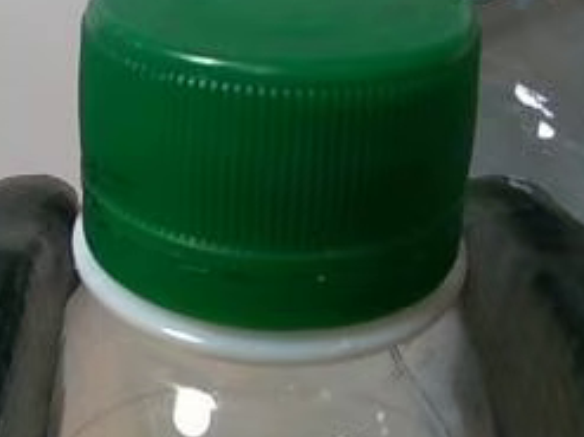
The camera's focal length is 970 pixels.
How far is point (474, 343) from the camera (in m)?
0.078
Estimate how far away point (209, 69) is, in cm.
6.4
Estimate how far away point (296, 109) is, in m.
0.063
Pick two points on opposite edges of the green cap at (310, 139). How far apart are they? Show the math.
Real span: about 2.9 cm
Opposite edges: (83, 139), (471, 139)
Span in the image = 471 - 83 = 388 px
